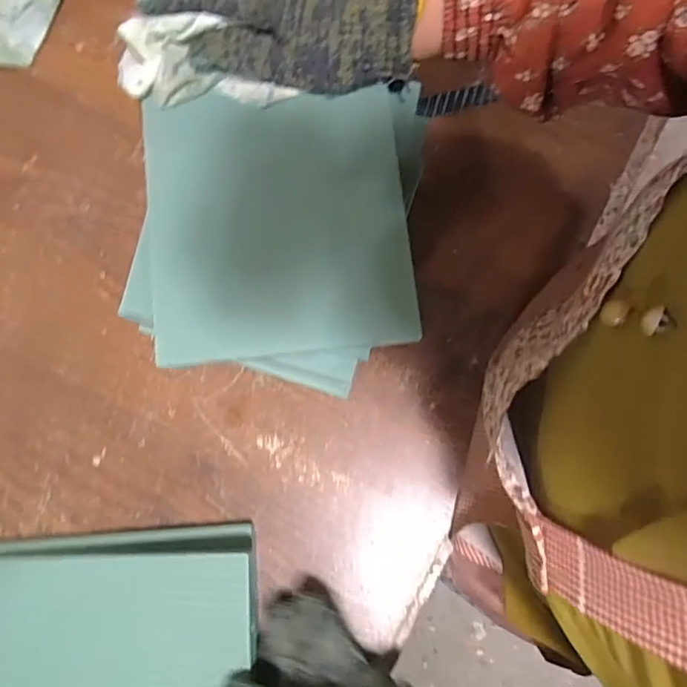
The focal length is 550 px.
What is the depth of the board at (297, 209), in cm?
30.8
